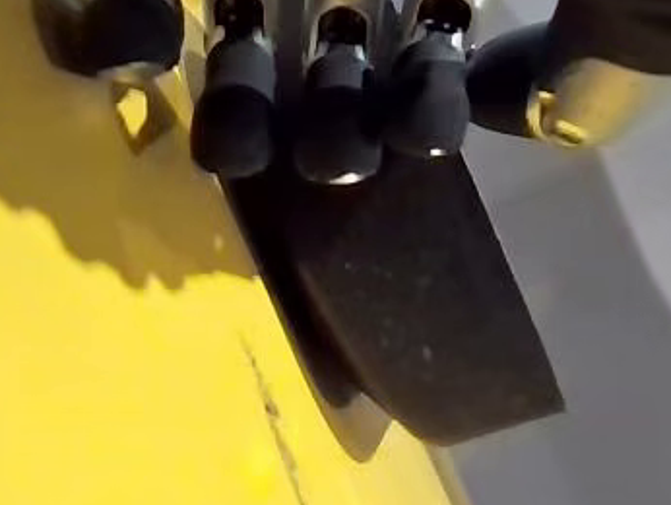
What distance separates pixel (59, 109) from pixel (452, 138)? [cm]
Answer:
6.3 cm.
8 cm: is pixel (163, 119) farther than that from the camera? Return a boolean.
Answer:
True
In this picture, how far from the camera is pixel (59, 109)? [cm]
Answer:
8.9 cm.
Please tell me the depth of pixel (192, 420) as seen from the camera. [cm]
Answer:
9.4 cm.
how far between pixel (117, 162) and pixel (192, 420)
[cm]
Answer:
4.5 cm.
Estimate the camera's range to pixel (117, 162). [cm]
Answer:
10.1 cm.
